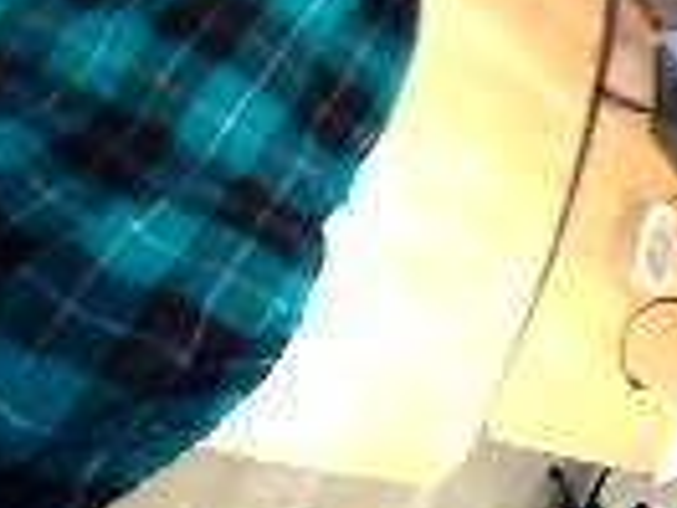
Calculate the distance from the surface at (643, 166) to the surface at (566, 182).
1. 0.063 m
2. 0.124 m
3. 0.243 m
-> 3
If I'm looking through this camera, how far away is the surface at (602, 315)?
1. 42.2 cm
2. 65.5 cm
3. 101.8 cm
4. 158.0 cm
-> 1
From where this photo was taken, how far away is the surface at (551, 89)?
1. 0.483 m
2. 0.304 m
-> 2
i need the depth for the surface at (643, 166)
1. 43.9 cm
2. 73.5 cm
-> 1
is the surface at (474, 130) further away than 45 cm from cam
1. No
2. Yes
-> 1
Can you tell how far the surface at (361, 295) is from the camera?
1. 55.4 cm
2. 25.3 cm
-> 2
